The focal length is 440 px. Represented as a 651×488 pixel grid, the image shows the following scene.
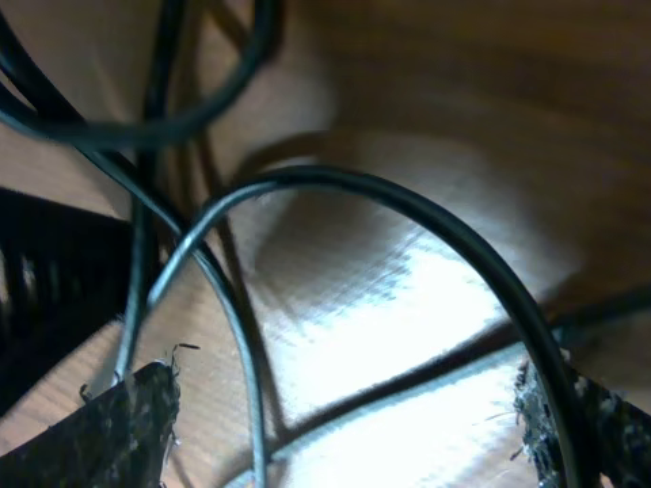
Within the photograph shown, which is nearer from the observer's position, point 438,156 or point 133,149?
point 438,156

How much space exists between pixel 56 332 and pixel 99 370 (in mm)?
81

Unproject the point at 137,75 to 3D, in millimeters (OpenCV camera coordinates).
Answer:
(-45, -40, 106)

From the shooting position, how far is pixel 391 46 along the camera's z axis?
81 mm

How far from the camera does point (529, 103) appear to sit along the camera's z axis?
76 millimetres

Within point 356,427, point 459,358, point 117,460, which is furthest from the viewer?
point 356,427

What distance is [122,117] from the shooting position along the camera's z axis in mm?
113

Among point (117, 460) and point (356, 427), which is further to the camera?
point (356, 427)

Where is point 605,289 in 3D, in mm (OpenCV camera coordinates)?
(54, 9, 82)

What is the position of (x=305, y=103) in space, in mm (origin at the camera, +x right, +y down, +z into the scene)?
(-4, -29, 92)

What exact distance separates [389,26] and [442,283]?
2.08 inches

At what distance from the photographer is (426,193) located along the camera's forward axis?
3.51 inches

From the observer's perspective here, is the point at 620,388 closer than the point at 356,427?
Yes

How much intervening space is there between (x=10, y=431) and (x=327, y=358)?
0.188 meters

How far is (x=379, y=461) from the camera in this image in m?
0.124

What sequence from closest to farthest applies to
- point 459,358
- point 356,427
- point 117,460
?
point 117,460
point 459,358
point 356,427

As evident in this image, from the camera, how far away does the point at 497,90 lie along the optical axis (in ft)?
0.253

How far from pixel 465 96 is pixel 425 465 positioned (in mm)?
95

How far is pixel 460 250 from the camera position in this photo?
86mm

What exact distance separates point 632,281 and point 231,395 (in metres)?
0.111

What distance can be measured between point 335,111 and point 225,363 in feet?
0.271

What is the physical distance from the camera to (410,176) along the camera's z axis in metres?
0.089

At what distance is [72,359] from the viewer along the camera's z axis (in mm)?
166
